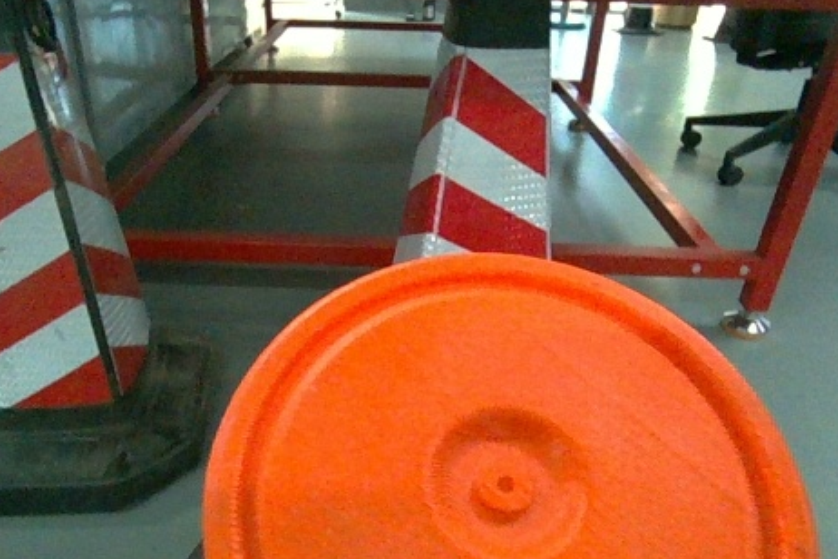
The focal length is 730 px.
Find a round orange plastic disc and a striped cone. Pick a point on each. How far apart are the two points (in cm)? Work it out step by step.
Round orange plastic disc: pixel (508, 527), depth ≈ 6.4 cm
Striped cone: pixel (66, 411), depth ≈ 88.0 cm
Offset in the image plane ≈ 39.6 cm
Depth offset = 88.0 - 6.4 = 81.6 cm
Straight-line distance = sqrt(offset in the image plane^2 + depth offset^2) = sqrt(39.6^2 + 81.6^2) = 90.7 cm
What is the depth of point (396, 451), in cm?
6.4
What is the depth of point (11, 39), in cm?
70.9
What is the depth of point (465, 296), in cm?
6.6
